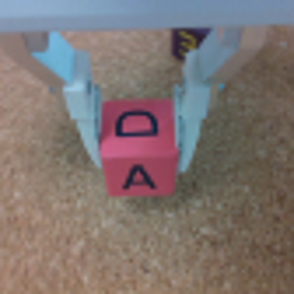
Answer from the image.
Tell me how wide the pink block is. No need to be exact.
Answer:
Maybe 34 mm.
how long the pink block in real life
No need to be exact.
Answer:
Maybe 49 mm.
